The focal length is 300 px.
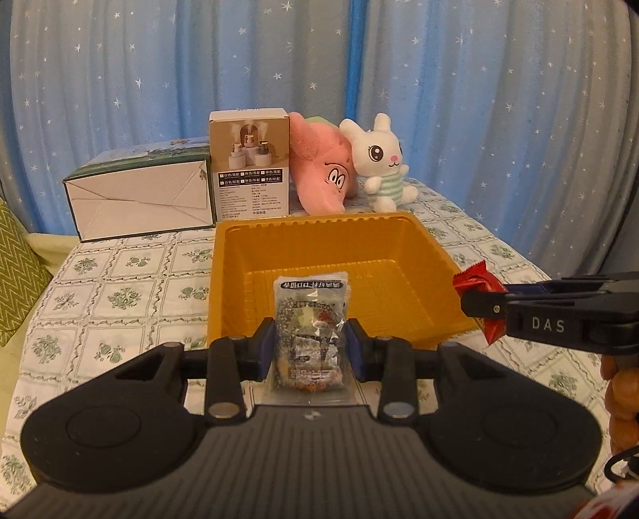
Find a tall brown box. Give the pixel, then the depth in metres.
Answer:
(251, 168), 0.485 metres

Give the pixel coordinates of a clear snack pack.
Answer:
[312,319]

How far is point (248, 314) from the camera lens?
0.335 meters

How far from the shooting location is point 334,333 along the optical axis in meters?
0.145

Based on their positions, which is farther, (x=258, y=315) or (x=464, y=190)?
(x=464, y=190)

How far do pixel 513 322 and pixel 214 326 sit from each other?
224 mm

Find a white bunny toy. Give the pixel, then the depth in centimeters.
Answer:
(381, 159), 50.7 centimeters

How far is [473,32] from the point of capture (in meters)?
0.567

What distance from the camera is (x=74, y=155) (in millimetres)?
734

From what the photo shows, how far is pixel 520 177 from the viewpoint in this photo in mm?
788

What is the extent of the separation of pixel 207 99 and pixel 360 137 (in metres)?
0.470

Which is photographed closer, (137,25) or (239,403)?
(239,403)

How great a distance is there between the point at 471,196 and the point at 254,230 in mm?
776

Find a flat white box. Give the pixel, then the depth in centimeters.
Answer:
[139,201], 43.9 centimeters

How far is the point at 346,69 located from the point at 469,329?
61.7cm

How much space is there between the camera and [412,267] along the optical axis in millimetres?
391

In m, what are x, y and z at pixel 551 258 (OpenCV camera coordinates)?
(0.988, 0.027, 0.937)

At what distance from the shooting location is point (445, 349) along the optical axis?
0.090 m

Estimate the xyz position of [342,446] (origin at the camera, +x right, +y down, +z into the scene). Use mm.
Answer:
(6, 38, 50)

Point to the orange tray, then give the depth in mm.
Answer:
(433,255), 355 mm

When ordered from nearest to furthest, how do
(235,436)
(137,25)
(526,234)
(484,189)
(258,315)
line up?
(235,436), (258,315), (137,25), (484,189), (526,234)

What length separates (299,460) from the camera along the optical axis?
1.81 inches

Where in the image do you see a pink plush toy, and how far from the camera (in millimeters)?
(323, 171), 525 millimeters
